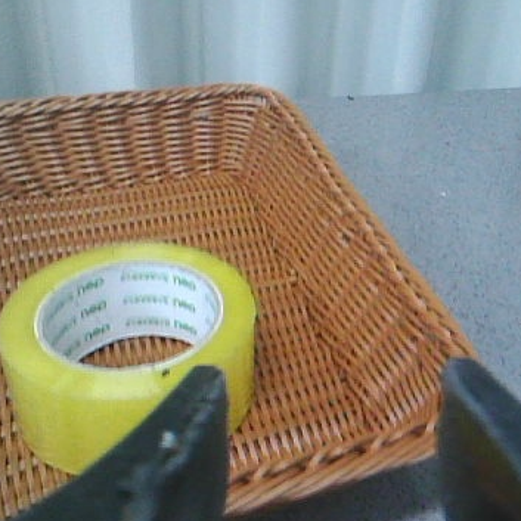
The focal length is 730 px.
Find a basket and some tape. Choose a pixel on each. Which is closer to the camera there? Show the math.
Basket: pixel (8, 188), depth ≈ 47.2 cm
Tape: pixel (102, 295), depth ≈ 35.3 cm
Depths: 35.3 < 47.2
Closer to the camera: tape
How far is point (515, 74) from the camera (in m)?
0.77
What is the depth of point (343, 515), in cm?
31.8
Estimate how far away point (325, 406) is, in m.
0.35
